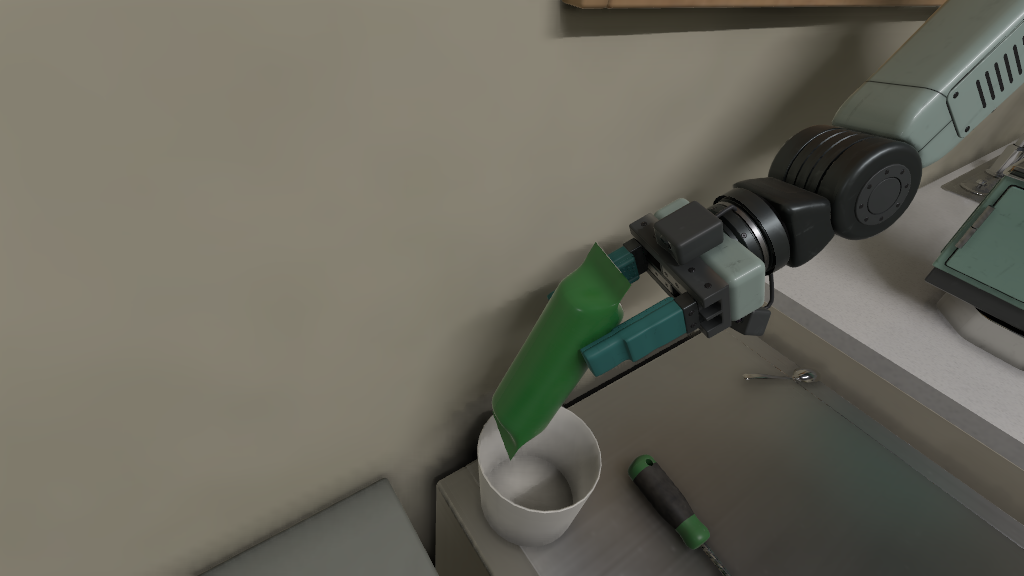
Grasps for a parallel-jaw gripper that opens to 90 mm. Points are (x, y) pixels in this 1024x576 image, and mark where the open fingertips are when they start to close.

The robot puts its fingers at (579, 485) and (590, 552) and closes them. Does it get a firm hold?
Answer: No

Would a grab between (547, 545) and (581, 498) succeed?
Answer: No

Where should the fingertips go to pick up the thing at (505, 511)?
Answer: [[499, 548], [540, 498]]

